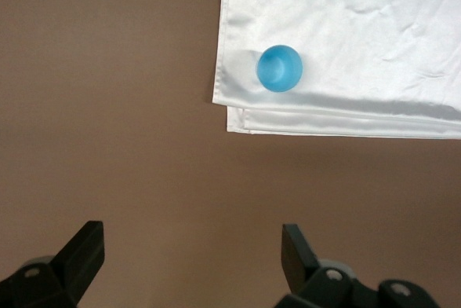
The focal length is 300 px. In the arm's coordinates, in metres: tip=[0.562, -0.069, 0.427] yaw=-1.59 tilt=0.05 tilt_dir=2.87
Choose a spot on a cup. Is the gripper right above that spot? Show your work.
Cup: pixel (279, 68)
Spot straight below the gripper: (210, 123)
Error right in the picture: about 0.113 m
Error up in the picture: about 0.100 m
Picture right, in the arm's axes = (cos(yaw), sin(yaw)) = (cos(-1.59), sin(-1.59)) = (-0.019, -1.000)
Picture up, in the arm's axes = (-sin(yaw), cos(yaw)) = (1.000, -0.019)
Move = error right * picture right + error up * picture up = 0.113 * (-0.019, -1.000) + 0.100 * (1.000, -0.019) = (0.098, -0.115) m
Target = tip + move = (0.562, -0.069) + (0.098, -0.115) = (0.660, -0.184) m
Distance to move = sqrt(0.098^2 + (-0.115)^2) = 0.151 m
Lined up (within 0.02 m)? 0.151 >= 0.02, so no
